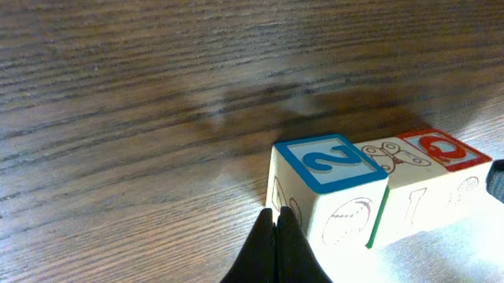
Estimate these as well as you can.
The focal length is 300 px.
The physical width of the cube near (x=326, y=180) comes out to 1.6 inches.
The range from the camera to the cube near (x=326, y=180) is 3.6 inches.
